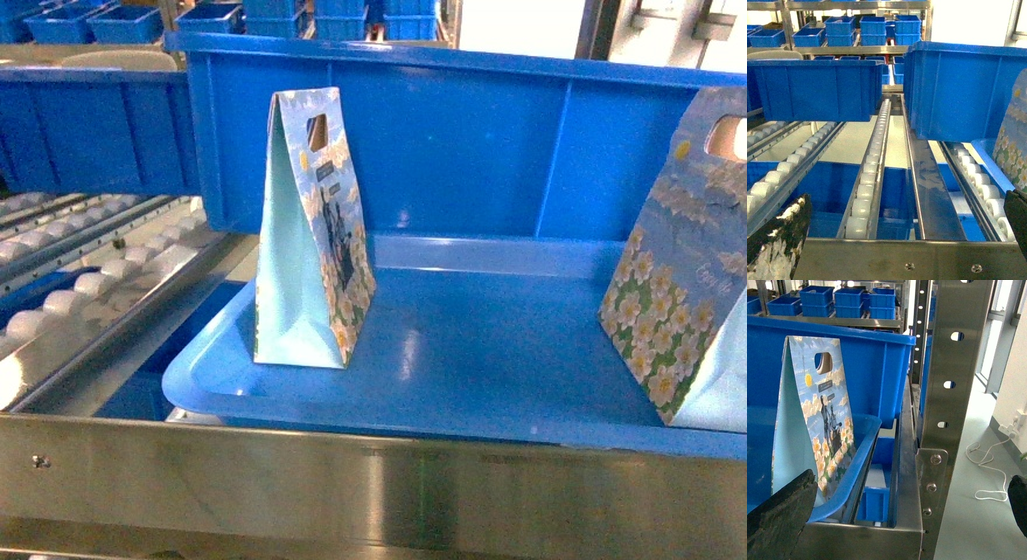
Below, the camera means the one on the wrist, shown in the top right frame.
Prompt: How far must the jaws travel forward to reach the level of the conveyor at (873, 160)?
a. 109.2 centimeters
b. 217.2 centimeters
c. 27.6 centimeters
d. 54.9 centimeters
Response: c

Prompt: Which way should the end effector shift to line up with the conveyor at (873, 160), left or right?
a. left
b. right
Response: a

